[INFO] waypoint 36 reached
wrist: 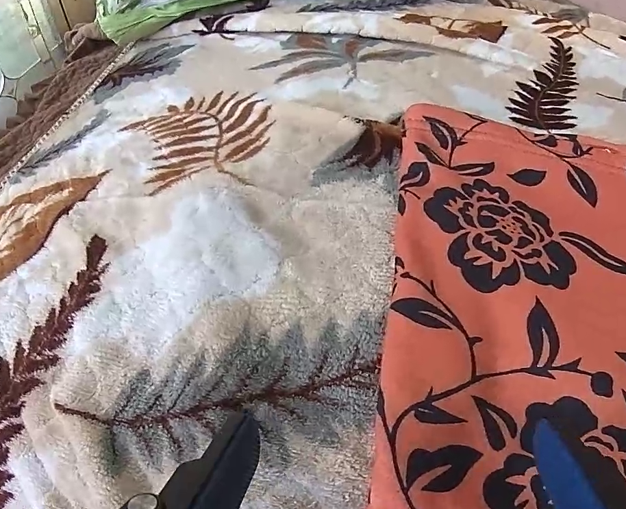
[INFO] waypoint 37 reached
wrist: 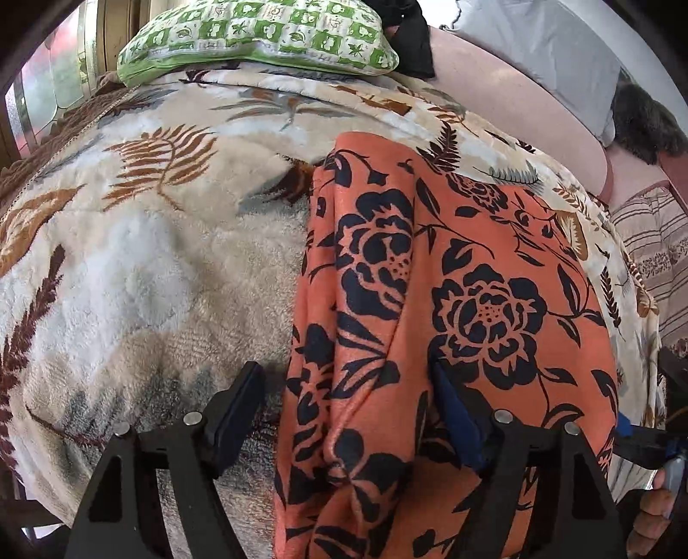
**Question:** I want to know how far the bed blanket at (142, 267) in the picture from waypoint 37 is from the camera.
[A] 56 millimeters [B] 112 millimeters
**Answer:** [B] 112 millimeters

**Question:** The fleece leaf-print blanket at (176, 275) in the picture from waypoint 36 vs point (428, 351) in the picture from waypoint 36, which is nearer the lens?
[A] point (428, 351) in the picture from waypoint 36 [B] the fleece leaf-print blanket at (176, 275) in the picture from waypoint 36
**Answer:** [A] point (428, 351) in the picture from waypoint 36

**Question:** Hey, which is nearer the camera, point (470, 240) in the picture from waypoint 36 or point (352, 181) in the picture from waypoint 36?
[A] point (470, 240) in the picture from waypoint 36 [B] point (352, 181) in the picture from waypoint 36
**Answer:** [A] point (470, 240) in the picture from waypoint 36

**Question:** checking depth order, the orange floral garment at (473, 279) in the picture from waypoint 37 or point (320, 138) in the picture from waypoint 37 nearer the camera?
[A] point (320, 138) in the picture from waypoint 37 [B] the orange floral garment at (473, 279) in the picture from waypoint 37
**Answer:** [B] the orange floral garment at (473, 279) in the picture from waypoint 37

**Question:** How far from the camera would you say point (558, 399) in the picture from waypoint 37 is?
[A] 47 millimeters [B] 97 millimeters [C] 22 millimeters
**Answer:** [B] 97 millimeters

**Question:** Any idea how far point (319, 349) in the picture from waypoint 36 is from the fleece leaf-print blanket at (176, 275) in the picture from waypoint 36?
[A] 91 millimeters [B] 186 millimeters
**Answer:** [A] 91 millimeters

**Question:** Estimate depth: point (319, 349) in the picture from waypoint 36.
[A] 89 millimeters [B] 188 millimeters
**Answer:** [B] 188 millimeters

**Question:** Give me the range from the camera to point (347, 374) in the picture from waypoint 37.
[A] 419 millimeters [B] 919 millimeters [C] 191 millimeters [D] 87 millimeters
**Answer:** [D] 87 millimeters

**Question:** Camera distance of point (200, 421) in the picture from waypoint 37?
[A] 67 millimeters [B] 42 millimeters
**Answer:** [A] 67 millimeters

